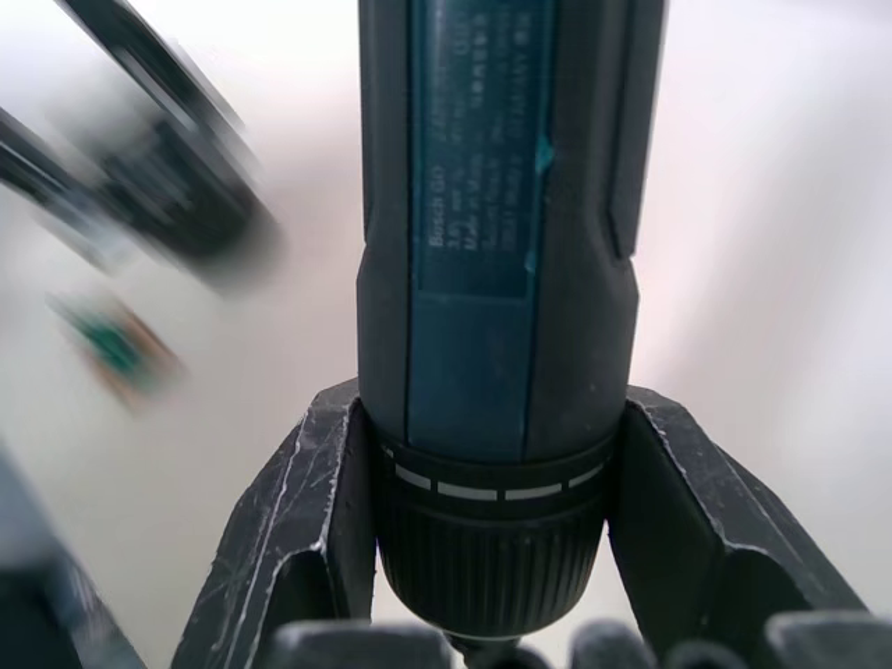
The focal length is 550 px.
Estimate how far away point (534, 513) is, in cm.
7.0
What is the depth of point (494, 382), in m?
0.06
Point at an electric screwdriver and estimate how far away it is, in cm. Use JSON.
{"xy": [506, 108], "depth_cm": 5.7}
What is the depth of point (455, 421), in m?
0.07
